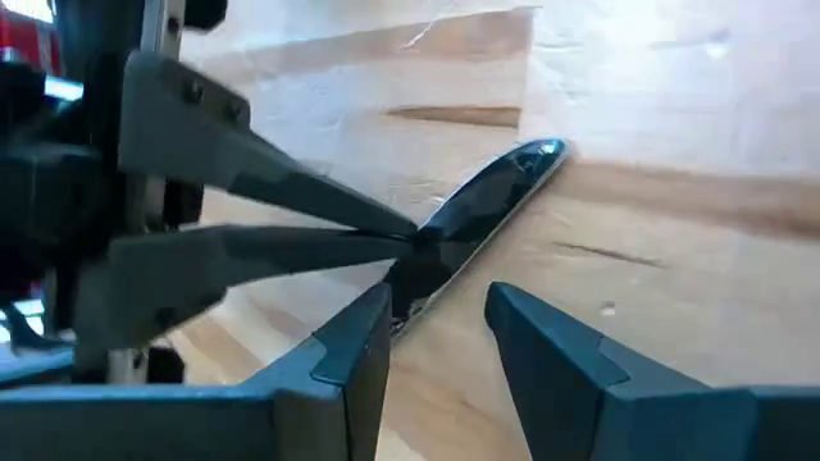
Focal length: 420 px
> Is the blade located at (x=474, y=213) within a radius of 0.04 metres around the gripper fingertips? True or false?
true
